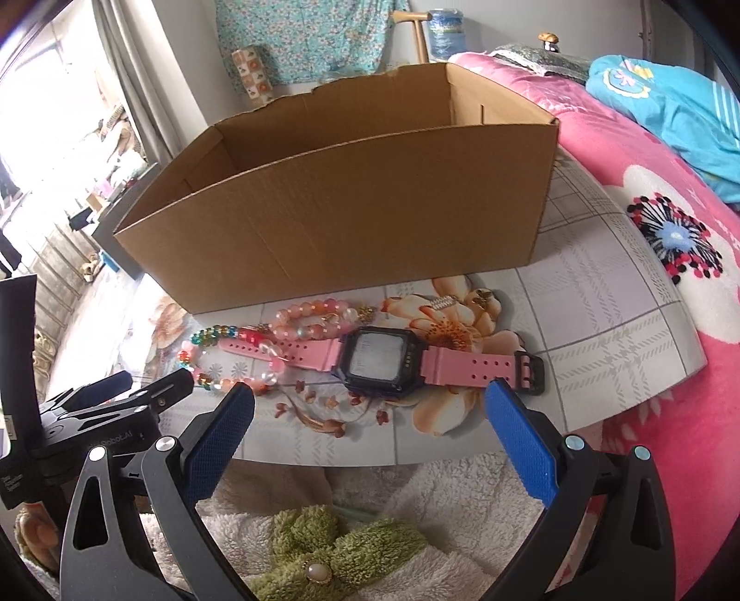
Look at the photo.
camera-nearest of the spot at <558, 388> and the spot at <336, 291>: spot at <558, 388>
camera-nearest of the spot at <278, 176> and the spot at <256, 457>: spot at <278, 176>
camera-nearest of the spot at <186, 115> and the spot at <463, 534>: spot at <463, 534>
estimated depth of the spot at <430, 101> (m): 0.261
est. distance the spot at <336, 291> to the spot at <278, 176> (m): 0.106
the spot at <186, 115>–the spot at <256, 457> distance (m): 1.994
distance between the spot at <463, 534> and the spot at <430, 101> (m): 0.416
